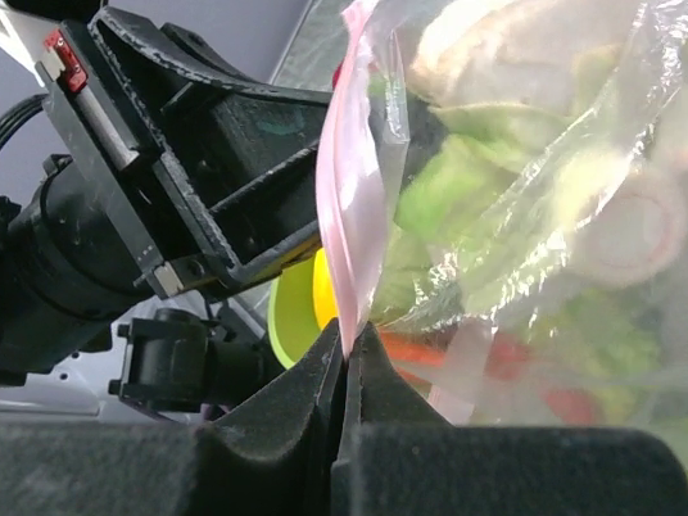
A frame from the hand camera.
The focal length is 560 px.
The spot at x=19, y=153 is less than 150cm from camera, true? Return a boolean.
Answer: True
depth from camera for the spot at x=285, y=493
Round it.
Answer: Around 5cm.
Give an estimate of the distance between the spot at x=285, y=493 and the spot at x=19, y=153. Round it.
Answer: Around 71cm.
